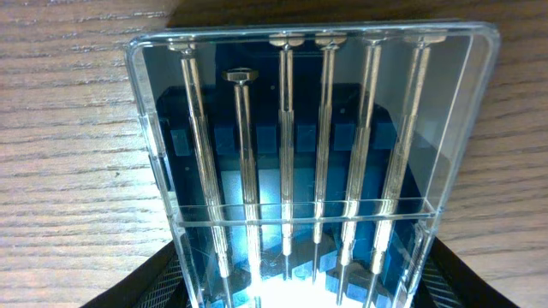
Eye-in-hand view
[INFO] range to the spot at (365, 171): 2.7 inches
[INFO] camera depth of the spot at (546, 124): 3.0 inches
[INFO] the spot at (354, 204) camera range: 2.8 inches
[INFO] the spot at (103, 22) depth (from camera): 2.6 inches
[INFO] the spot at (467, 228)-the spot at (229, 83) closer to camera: the spot at (229, 83)
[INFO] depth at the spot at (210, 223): 2.9 inches
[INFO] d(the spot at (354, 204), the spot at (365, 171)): 0.4 inches
